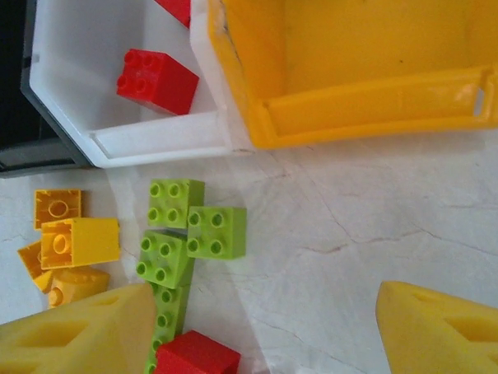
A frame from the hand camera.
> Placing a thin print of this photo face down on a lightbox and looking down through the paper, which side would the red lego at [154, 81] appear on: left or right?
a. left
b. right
b.
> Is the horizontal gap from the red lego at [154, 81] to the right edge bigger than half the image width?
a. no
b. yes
b.
